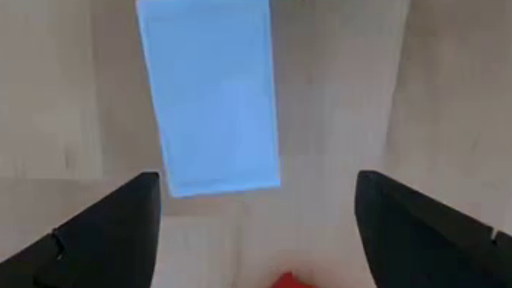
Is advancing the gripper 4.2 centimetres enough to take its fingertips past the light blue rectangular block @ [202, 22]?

Yes.

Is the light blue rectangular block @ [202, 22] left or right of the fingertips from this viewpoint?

Left.

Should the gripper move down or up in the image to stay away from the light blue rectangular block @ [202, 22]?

Down.

